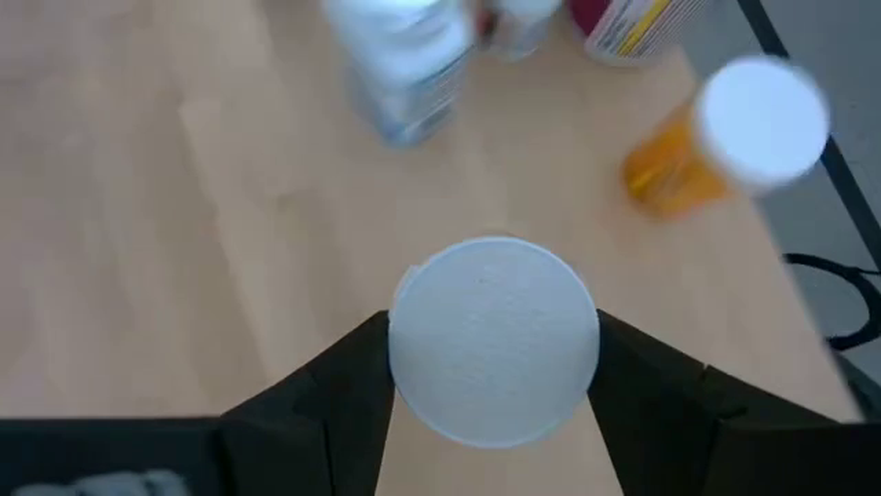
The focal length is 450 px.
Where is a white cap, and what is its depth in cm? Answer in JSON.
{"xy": [493, 329], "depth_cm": 8.7}
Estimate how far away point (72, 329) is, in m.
0.318
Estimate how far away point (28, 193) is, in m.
0.331
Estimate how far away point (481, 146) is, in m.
0.361
